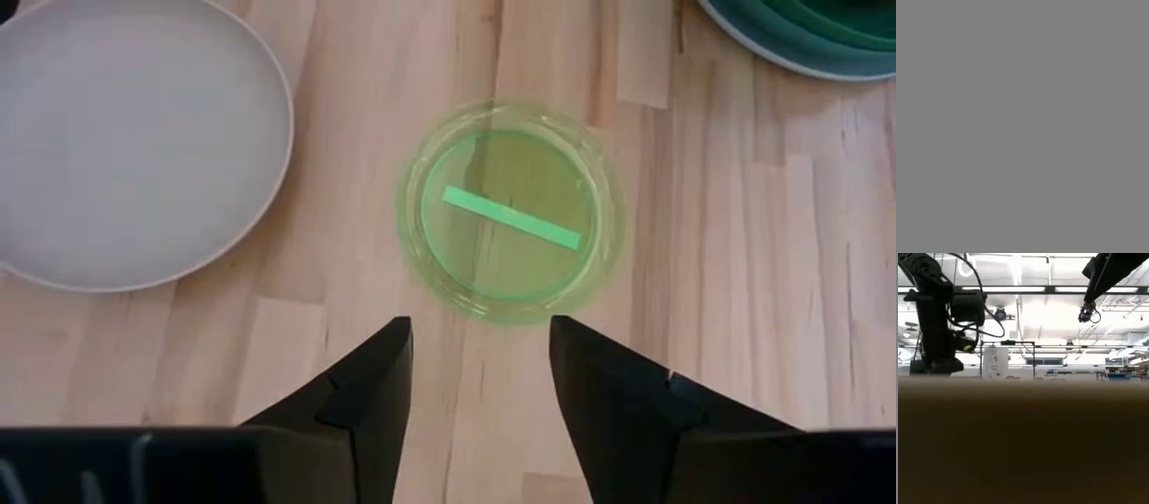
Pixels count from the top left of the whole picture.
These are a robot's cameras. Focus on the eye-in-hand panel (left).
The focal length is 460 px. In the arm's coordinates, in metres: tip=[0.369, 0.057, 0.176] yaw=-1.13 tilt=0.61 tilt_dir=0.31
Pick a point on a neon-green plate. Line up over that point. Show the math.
Neon-green plate: at (511, 210)
Where the gripper would land: (434, 357)
Gap right in the image: about 0.051 m
Gap up in the image: about 0.097 m
Image right, in the arm's axes = (cos(yaw), sin(yaw)) = (cos(-1.13), sin(-1.13)) = (0.427, -0.904)
Image up, in the arm's axes = (-sin(yaw), cos(yaw)) = (0.904, 0.427)
Move = gap right * image right + gap up * image up = 0.051 * (0.427, -0.904) + 0.097 * (0.904, 0.427) = (0.109, -0.005) m
New position = tip + move = (0.369, 0.057) + (0.109, -0.005) = (0.478, 0.052) m
Length of the move = sqrt(0.109^2 + (-0.005)^2) = 0.109 m
Already lined up (within 0.02 m)? 0.109 >= 0.02, so no
